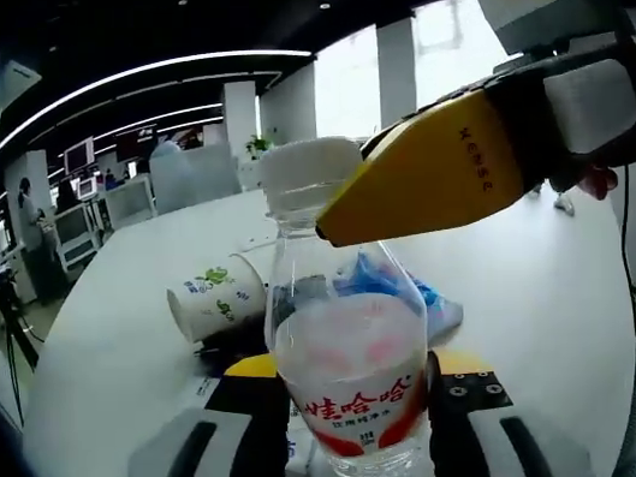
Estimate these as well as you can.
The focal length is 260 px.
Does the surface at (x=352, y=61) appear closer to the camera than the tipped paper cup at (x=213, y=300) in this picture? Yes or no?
no

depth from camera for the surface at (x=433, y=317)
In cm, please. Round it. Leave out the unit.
20

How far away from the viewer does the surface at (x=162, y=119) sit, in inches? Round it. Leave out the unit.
183

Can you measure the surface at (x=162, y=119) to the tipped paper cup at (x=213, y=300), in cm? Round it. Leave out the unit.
638

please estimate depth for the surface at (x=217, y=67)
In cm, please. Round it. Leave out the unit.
388

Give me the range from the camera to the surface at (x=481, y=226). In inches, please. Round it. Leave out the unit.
18

